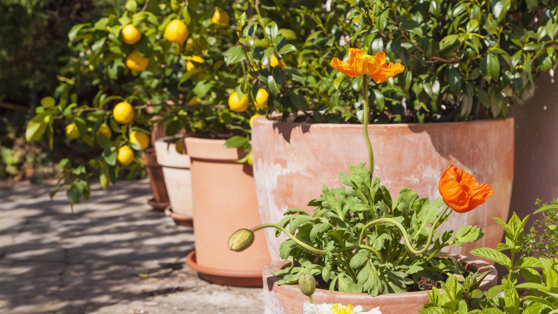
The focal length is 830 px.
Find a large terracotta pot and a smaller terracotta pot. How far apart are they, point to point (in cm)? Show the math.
Large terracotta pot: pixel (394, 166), depth ≈ 135.6 cm
Smaller terracotta pot: pixel (224, 214), depth ≈ 182.8 cm
Gap in the image plane ≈ 32.8 cm
Depth gap = 182.8 - 135.6 = 47.2 cm
Total distance = √(gap in the image plane² + depth gap²) = √(32.8² + 47.2²) = 57.5 cm
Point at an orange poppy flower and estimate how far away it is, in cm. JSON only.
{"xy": [367, 66], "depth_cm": 109.1}
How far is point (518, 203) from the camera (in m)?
1.642
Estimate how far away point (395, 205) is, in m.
1.197
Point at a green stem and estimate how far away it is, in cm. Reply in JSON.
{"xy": [318, 250], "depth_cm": 114.2}
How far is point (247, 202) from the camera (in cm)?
181.5
